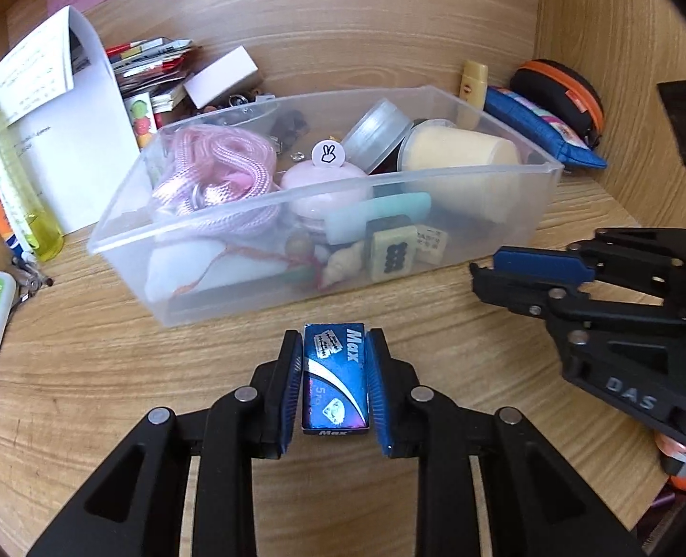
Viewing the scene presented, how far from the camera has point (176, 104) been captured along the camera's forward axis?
20.5 cm

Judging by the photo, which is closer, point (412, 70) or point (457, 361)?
point (457, 361)

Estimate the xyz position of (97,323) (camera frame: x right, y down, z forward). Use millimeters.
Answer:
(-170, 34, 149)

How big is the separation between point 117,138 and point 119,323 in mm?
163

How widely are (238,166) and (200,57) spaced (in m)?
0.227

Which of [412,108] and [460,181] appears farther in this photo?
[412,108]

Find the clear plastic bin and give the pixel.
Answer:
[250, 232]

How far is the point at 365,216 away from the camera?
129 mm

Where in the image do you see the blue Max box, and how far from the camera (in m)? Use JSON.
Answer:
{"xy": [334, 377], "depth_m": 0.113}

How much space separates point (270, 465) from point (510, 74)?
0.548 m

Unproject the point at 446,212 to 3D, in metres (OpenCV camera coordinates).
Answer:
(0.053, -0.033, 0.140)

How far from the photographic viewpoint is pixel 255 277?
141 mm

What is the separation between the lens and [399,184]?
0.383 ft

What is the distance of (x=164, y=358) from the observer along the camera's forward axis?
5.46 inches

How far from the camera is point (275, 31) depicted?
241 mm

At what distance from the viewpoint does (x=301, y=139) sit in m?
0.242

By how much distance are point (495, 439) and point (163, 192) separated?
16.9cm

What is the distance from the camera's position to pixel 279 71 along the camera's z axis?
28.0cm

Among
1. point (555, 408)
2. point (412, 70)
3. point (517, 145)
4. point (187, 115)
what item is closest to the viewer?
point (555, 408)
